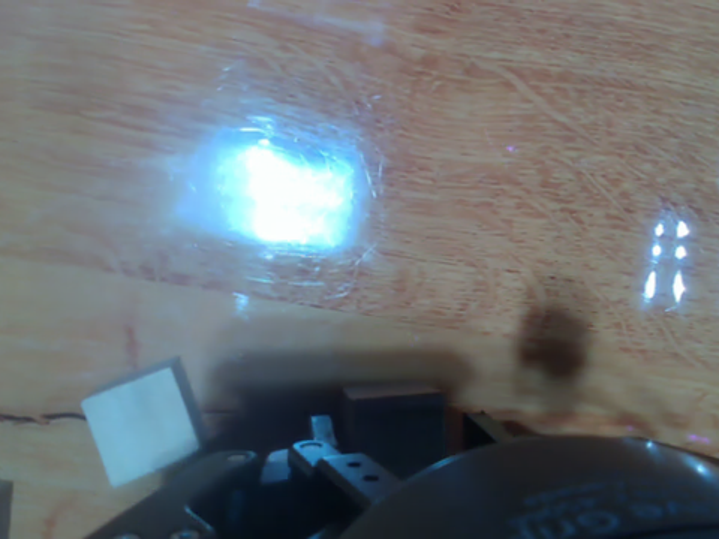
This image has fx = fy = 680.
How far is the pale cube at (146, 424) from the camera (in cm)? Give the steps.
True size ~ 3.1 cm
Edges: (127, 376), (163, 466)
Size in pixels = sqrt((163 - 127)**2 + (466 - 376)**2) = 97 px
Distance from the camera = focal length * true size / size in pixels = 680 * 3.1 / 97 = 21.7 cm
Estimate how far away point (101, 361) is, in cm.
24.5
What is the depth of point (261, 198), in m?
0.247
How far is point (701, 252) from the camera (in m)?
0.255
